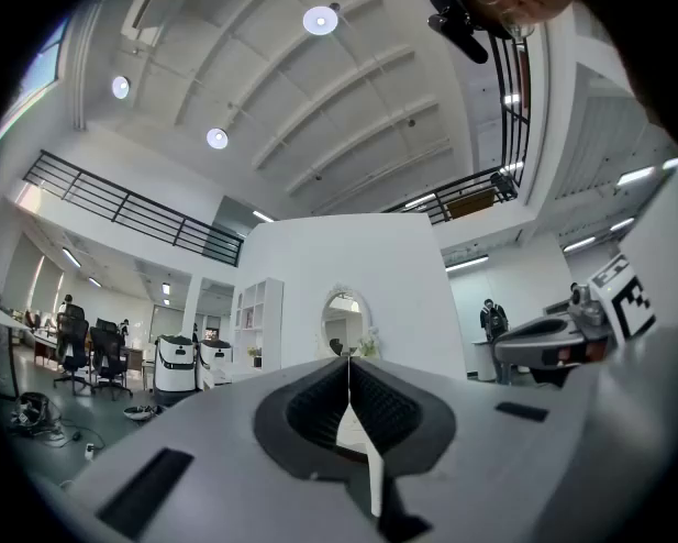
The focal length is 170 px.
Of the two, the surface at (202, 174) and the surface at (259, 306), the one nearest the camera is the surface at (259, 306).
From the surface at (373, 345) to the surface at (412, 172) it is 577 centimetres.
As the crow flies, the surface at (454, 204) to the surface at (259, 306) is 390 centimetres.
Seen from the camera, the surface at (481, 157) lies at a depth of 293 centimetres.
